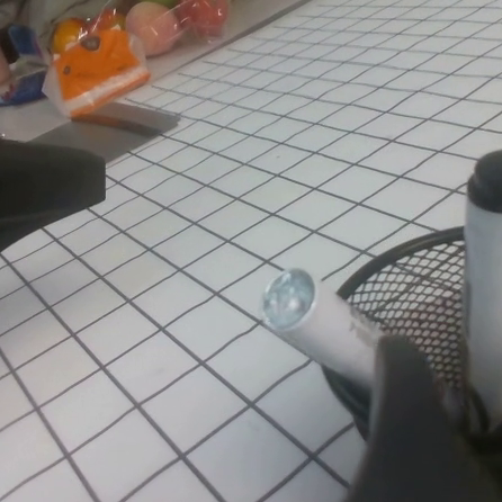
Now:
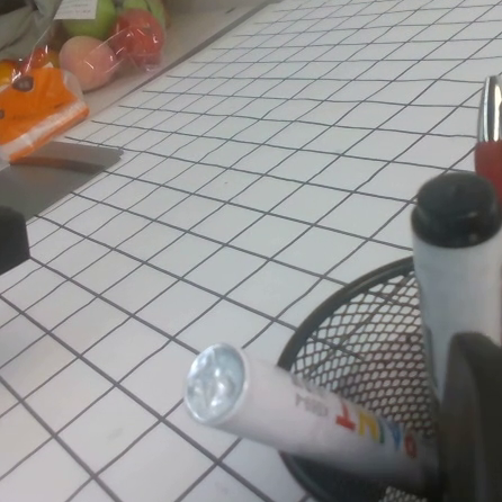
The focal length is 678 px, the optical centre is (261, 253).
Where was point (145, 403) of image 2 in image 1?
[188, 348]
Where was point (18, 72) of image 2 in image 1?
[85, 31]
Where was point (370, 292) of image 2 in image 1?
[415, 255]
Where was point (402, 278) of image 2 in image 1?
[446, 246]
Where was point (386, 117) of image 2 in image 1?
[440, 109]
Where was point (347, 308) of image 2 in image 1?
[392, 268]
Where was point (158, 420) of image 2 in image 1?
[198, 363]
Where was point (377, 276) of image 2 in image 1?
[424, 241]
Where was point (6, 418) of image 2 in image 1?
[58, 348]
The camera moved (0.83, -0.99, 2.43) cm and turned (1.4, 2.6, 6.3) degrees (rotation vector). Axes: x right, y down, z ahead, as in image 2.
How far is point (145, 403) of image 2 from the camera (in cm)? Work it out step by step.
Match in image 1: (188, 348)
Lens distortion: small
Corrected for the turn = (188, 348) rotated by (-1.4, -2.6, -6.3) degrees = (168, 375)
Shift in y = 375 - 403 = -28 px
Pixels from centre = 375 - 253 = 122 px
Depth = (focal length · move down - pixels from centre · move ahead) / shift = (678 · (-0.99) - 122 · 2.43) / (-28) = (-671.22 - 296.46) / (-28) = -967.68 / (-28) = 34.6 cm
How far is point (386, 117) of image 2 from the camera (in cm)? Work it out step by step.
Match in image 1: (440, 109)
Lens distortion: small
Corrected for the turn = (440, 109) rotated by (-1.4, -2.6, -6.3) degrees = (391, 111)
Shift in y = 111 - 117 = -6 px, too small to triangulate
Depth by eye ≈ 53.5 cm
